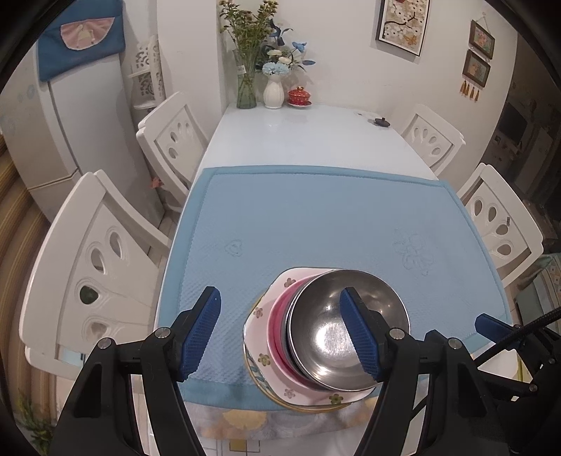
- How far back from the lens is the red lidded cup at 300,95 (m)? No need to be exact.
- 0.81 metres
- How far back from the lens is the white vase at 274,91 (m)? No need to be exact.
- 0.78 metres
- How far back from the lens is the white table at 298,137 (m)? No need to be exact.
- 0.66 metres
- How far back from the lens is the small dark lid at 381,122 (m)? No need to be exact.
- 0.82 metres
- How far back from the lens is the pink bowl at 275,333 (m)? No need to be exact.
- 0.19 metres
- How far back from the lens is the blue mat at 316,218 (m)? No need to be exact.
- 0.42 metres
